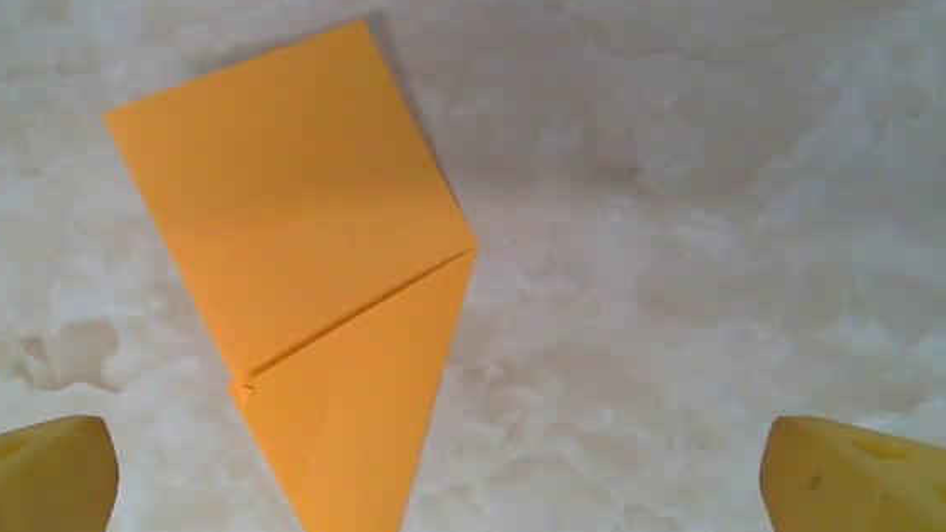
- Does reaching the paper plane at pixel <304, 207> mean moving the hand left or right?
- left
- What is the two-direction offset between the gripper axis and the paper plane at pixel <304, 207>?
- 47 mm to the left / 31 mm down
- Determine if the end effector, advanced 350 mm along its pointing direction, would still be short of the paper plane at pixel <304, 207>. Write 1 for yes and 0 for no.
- 0
